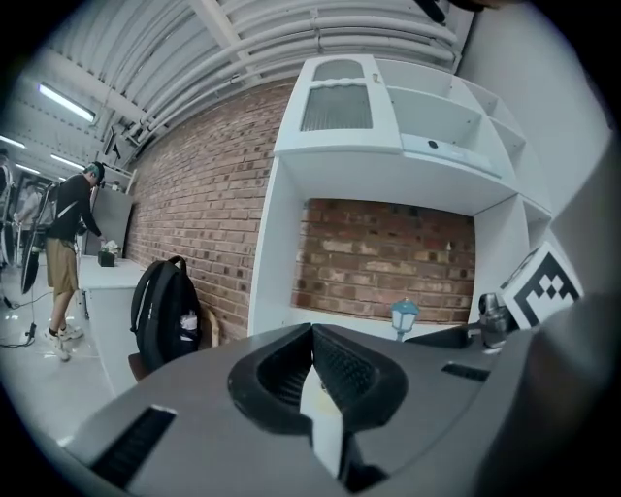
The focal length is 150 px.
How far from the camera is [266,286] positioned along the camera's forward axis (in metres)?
0.345

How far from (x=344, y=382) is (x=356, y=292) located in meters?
0.522

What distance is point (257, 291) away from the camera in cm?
31.1

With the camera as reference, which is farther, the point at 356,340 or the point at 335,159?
the point at 335,159

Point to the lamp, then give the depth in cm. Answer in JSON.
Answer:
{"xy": [405, 315], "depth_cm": 30.6}

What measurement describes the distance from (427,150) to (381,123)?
0.125 meters

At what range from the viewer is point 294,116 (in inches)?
12.87

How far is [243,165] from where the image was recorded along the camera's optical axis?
0.760 meters

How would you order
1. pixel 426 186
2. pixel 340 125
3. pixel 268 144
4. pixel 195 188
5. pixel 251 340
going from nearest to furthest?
pixel 251 340, pixel 340 125, pixel 426 186, pixel 268 144, pixel 195 188

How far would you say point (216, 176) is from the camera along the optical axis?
80.5cm

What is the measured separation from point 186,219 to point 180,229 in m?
0.089

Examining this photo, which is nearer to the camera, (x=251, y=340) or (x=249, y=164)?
(x=251, y=340)

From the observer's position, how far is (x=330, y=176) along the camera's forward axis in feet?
1.315

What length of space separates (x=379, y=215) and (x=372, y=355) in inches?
23.45

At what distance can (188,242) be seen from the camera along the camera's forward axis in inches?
31.56

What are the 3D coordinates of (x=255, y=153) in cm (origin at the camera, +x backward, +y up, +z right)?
(-75.0, 56.3, -31.9)

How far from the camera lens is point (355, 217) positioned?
585 millimetres

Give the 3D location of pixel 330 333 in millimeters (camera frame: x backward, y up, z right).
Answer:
(-91, -57, 14)
